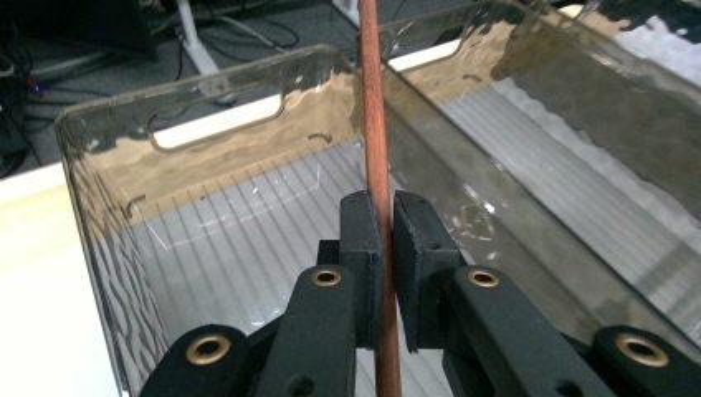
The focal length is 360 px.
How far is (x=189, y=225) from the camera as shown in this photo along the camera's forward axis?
0.741ft

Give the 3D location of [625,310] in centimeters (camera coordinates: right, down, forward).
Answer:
(11.5, 4.7, 14.9)

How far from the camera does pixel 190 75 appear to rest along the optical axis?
52.45 inches

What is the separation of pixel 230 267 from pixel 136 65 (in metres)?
1.45

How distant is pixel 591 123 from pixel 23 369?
400 mm

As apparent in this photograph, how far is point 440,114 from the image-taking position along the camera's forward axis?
199 mm

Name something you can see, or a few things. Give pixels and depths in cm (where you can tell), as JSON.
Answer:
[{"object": "clear plastic bin", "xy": [207, 248]}, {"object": "reddish-brown wooden chopstick", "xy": [374, 124], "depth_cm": 10.9}]

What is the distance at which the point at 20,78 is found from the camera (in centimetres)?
113.9

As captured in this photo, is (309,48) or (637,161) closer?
(309,48)

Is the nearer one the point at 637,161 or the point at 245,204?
the point at 245,204

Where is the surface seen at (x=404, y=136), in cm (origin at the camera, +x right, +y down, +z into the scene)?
(3.0, -3.5, 20.1)

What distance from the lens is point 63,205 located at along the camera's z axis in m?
0.23

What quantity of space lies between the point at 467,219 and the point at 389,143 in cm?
6.7

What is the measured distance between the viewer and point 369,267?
75mm

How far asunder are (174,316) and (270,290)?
0.05 m

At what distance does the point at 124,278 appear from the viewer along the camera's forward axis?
0.517ft

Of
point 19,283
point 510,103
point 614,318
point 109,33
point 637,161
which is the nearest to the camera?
point 614,318

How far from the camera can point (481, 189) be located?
0.19 meters
